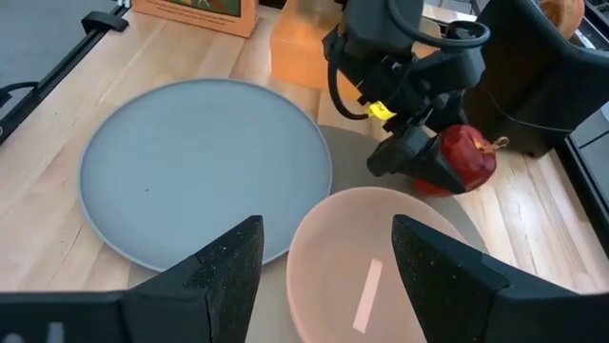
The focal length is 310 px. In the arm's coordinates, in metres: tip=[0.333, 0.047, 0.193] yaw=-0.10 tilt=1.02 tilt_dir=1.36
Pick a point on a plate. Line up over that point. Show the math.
Plate: at (206, 156)
Spot straight below the gripper: (273, 333)
Gap right in the image ~ -0.089 m
Gap up in the image ~ 0.179 m
Image right, in the arm's axes = (cos(yaw), sin(yaw)) = (cos(-0.10), sin(-0.10)) = (0.995, -0.100)
Image up, in the arm's axes = (-sin(yaw), cos(yaw)) = (0.100, 0.995)
Move = gap right * image right + gap up * image up = -0.089 * (0.995, -0.100) + 0.179 * (0.100, 0.995) = (-0.071, 0.187) m
Goal = tip + move = (0.333, 0.047) + (-0.071, 0.187) = (0.262, 0.234) m
Distance to move = sqrt((-0.071)**2 + 0.187**2) = 0.200 m
Already lined up (within 0.02 m)? 0.200 >= 0.02, so no
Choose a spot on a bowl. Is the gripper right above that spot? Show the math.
Bowl: at (347, 296)
Spot straight below the gripper: (273, 333)
Gap right in the image ~ 0.069 m
Gap up in the image ~ 0.034 m
Image right, in the arm's axes = (cos(yaw), sin(yaw)) = (cos(-0.10), sin(-0.10)) = (0.995, -0.100)
Image up, in the arm's axes = (-sin(yaw), cos(yaw)) = (0.100, 0.995)
Move = gap right * image right + gap up * image up = 0.069 * (0.995, -0.100) + 0.034 * (0.100, 0.995) = (0.072, 0.027) m
Goal = tip + move = (0.333, 0.047) + (0.072, 0.027) = (0.405, 0.074) m
Distance to move = sqrt(0.072**2 + 0.027**2) = 0.077 m
Lined up (within 0.02 m)? 0.077 >= 0.02, so no
